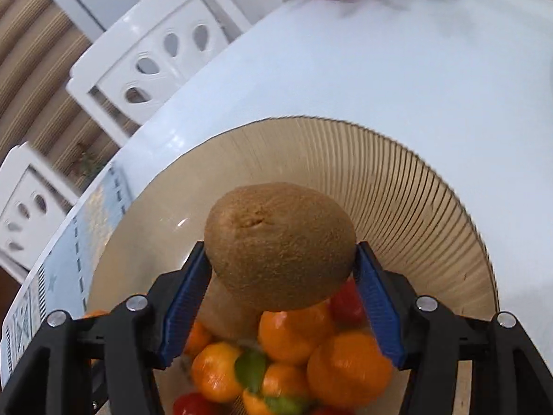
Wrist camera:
the brown kiwi at <280, 245> span across	2.1 inches.
Euclidean the tan bowl at <420, 184>–the brown kiwi at <280, 245>	3.2 inches.
the tan bowl at <420, 184> depth value	5.1 inches.
the brown kiwi at <280, 245>/the white table at <420, 76> farther from lens	The white table.
